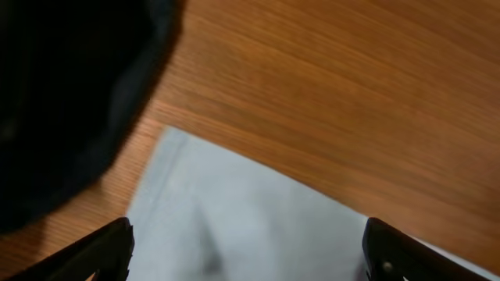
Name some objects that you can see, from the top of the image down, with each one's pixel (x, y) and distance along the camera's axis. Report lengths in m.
black cloth: [76, 76], 0.139 m
light gray cloth: [200, 210], 0.174 m

